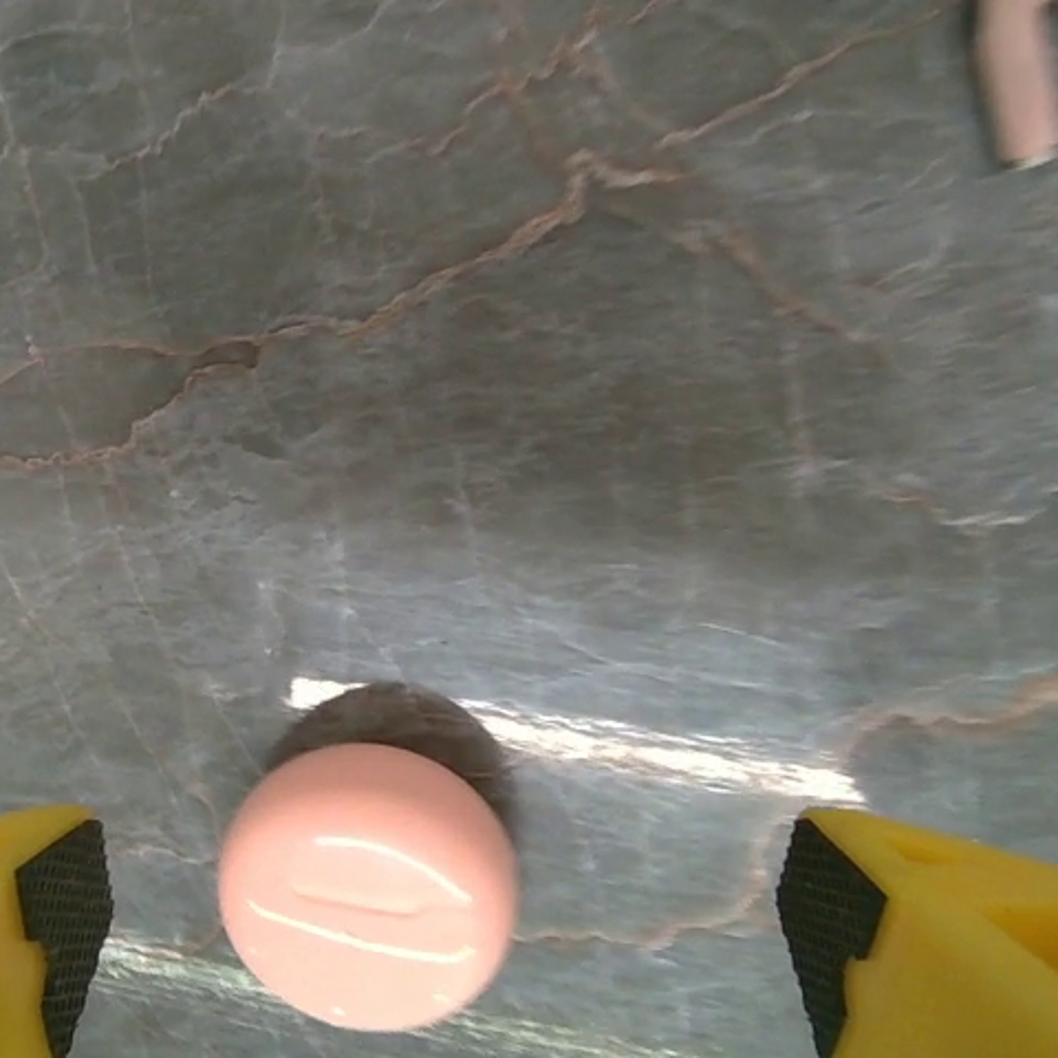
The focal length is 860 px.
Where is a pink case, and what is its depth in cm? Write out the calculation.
Pixel: (366, 884)
Edges: (219, 886), (516, 886)
Span in the image = 516 − 219 = 297 px
Physical span ≈ 4.8 cm
Distance = focal length × physical span ÷ span in the image = 860 × 4.8 ÷ 297 = 13.9 cm
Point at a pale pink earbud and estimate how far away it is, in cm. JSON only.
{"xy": [1017, 80], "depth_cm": 10.6}
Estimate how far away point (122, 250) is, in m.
0.13
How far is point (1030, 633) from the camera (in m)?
0.13
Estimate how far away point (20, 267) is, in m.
0.13
